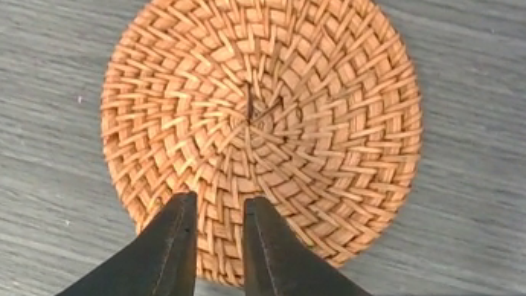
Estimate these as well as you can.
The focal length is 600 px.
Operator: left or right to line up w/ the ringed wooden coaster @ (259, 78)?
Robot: Going by the photo, right.
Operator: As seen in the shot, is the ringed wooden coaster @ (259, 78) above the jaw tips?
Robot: Yes.
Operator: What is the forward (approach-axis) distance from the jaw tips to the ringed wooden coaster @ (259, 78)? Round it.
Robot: The ringed wooden coaster @ (259, 78): 0.04 m.
